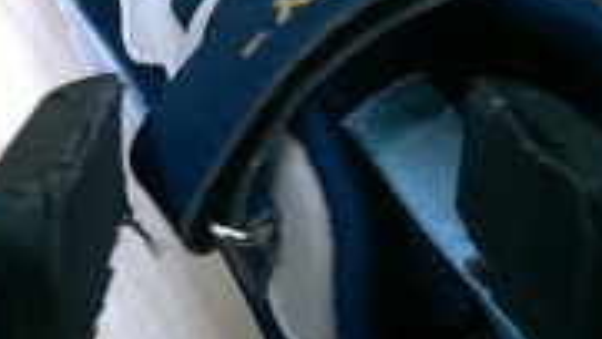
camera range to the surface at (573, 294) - 7.7 centimetres.
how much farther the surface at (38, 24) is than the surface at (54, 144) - 10.9 centimetres.
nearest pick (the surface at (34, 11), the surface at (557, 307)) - The surface at (557, 307).
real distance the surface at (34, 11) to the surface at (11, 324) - 13.7 centimetres.
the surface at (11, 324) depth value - 7.1 centimetres.
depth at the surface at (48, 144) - 7.8 centimetres.
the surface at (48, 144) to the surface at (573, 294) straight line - 5.7 centimetres.
